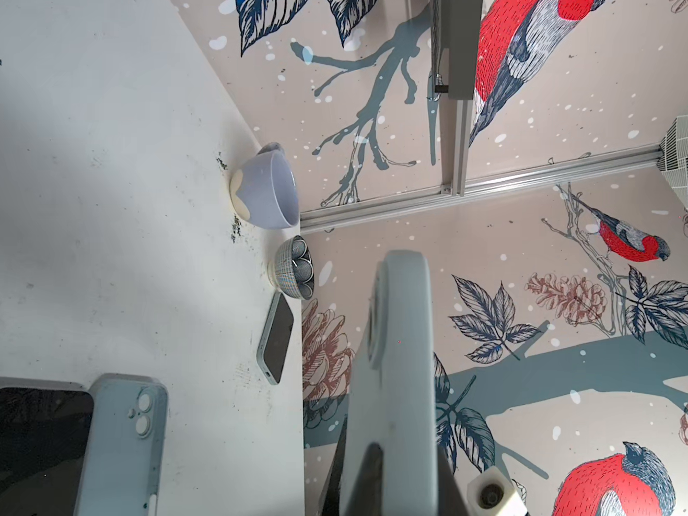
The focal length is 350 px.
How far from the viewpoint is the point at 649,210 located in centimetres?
73.8

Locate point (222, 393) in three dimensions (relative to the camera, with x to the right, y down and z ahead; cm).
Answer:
(-14.7, 15.9, 47.7)

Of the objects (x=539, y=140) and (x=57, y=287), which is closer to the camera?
(x=57, y=287)

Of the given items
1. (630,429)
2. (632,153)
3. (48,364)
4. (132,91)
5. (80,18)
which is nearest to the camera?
(48,364)

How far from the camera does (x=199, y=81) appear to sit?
552mm

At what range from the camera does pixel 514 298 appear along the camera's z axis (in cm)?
74.4

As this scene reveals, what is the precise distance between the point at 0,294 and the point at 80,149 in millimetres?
132

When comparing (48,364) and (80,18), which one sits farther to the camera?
(80,18)

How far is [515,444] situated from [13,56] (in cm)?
81.0

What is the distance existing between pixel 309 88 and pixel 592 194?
0.71 metres

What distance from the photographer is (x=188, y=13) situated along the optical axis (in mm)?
547

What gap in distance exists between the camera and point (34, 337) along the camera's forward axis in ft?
0.91

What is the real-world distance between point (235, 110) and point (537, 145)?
66.2 cm

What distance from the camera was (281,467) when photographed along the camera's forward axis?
596mm

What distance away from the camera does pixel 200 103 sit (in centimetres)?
54.5

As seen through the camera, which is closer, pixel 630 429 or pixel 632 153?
pixel 630 429

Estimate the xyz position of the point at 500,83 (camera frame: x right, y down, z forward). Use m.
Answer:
(0.309, -0.322, 0.653)

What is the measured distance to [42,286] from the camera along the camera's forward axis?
28.9 cm

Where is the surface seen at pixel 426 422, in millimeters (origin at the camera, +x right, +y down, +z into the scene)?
(18, 33, 74)

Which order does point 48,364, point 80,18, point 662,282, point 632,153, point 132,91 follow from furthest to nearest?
1. point 632,153
2. point 662,282
3. point 132,91
4. point 80,18
5. point 48,364

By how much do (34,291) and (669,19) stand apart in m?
0.94

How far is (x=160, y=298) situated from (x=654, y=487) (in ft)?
2.70

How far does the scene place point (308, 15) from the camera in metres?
0.56
